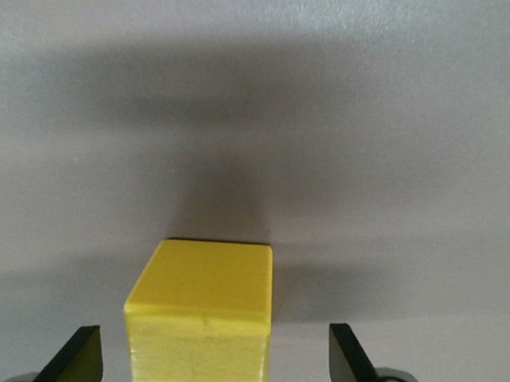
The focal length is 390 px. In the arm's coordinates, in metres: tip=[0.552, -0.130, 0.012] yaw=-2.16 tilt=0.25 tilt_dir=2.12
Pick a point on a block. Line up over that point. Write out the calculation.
Block: pixel (203, 343)
Going straight down, the gripper lands at: (215, 331)
Gap right in the image ≈ 0.001 m
Gap up in the image ≈ 0.016 m, after correcting for the viewing angle (in raw pixels, the point is below the landing spot)
Image right, in the arm's axes = (cos(yaw), sin(yaw)) = (cos(-2.16), sin(-2.16)) = (-0.556, -0.831)
Image up, in the arm's axes = (-sin(yaw), cos(yaw)) = (0.831, -0.556)
Move = gap right × image right + gap up × image up = 0.001 × (-0.556, -0.831) + 0.016 × (0.831, -0.556) = (0.013, -0.010) m
Target = tip + move = (0.552, -0.130) + (0.013, -0.010) = (0.565, -0.140) m
Length of the move = √(0.013² + (-0.010)²) = 0.016 m
Already lined up (within 0.02 m)? 0.016 < 0.02, so yes
